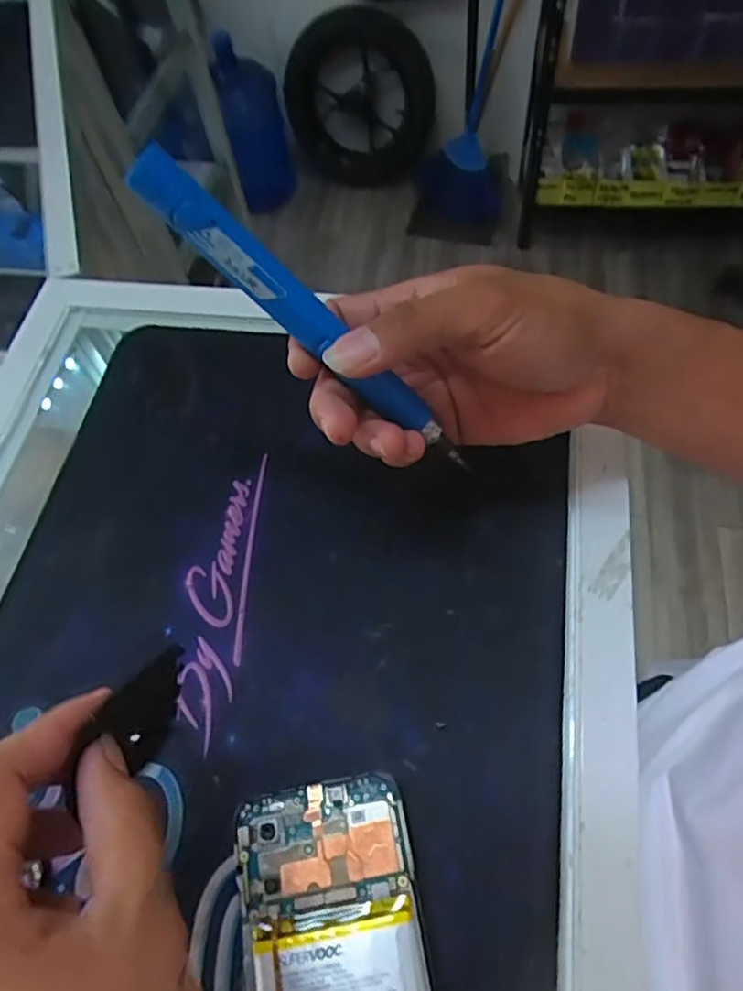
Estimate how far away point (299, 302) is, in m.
0.257
